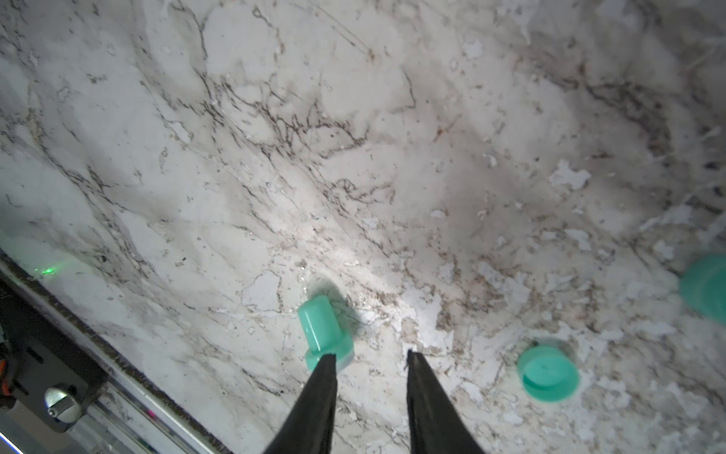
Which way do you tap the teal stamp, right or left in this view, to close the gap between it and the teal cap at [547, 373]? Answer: right
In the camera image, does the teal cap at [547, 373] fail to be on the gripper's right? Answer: no
